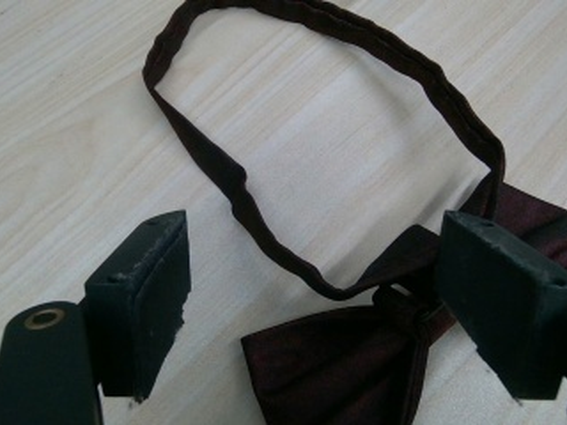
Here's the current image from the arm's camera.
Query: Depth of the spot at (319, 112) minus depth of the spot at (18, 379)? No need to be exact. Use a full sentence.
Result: The depth offset of the spot at (319, 112) relative to the spot at (18, 379) is 113mm.
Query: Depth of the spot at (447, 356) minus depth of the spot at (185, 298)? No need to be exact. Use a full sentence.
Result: The depth offset of the spot at (447, 356) relative to the spot at (185, 298) is 33mm.
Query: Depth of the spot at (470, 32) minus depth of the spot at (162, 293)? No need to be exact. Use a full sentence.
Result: The depth offset of the spot at (470, 32) relative to the spot at (162, 293) is 97mm.
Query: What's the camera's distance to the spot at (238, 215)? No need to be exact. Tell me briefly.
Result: The spot at (238, 215) is at a depth of 149mm.
